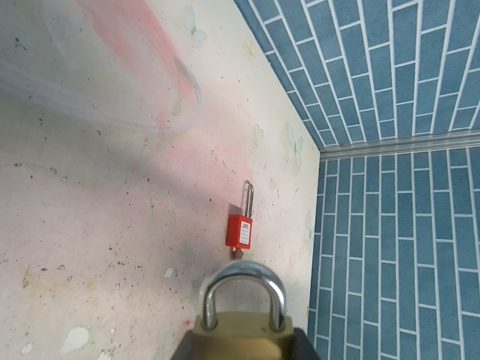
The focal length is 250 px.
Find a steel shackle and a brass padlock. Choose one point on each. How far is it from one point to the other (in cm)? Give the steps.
Steel shackle: pixel (247, 270), depth ≈ 8.2 cm
Brass padlock: pixel (242, 343), depth ≈ 8.3 cm
Difference in the image plane ≈ 2.3 cm
Depth difference = 8.3 − 8.2 = 0.1 cm
Straight-line distance = √(difference in the image plane² + depth difference²) = √(2.3² + 0.1²) = 2.3 cm
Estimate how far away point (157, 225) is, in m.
0.272
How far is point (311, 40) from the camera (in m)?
0.485
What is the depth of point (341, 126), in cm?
72.9
